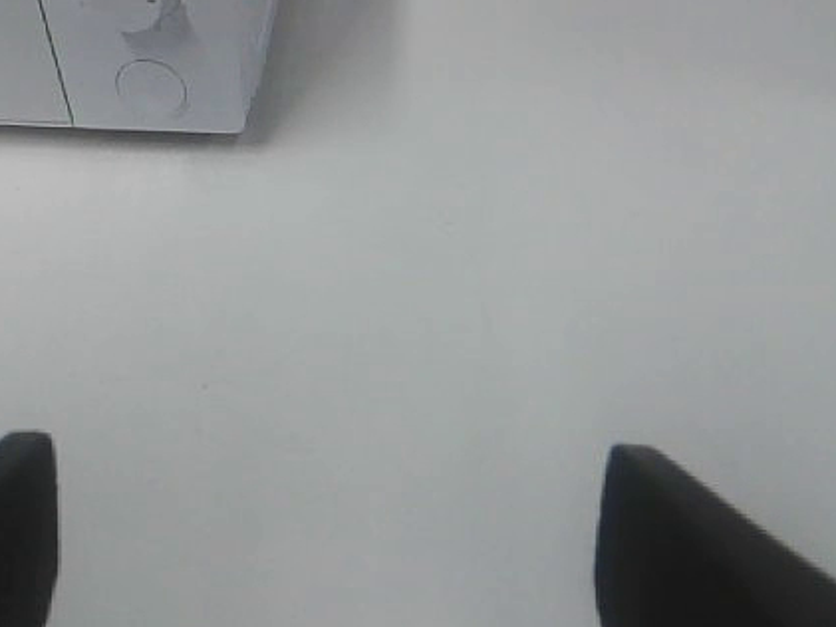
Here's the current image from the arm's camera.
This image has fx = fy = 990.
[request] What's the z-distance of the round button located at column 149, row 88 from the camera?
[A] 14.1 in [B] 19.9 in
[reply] B
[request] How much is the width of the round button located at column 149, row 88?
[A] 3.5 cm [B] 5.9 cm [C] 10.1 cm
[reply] A
